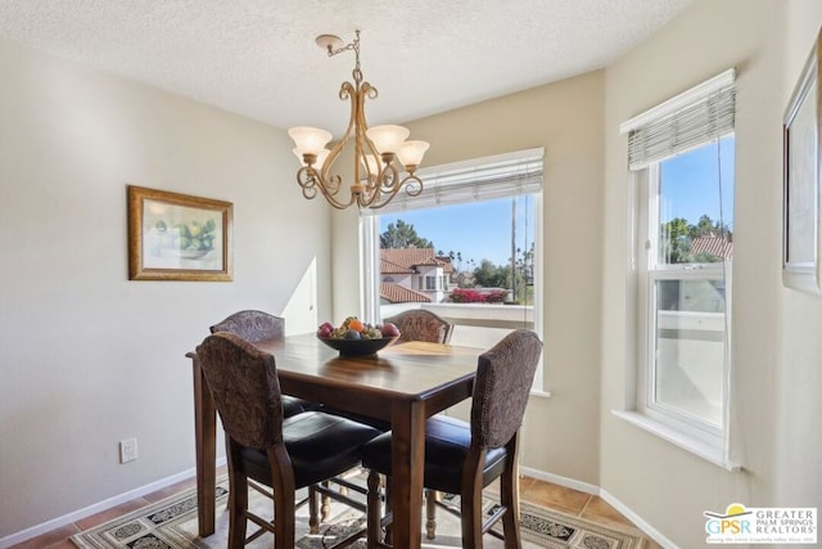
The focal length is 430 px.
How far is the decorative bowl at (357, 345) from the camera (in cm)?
200.4
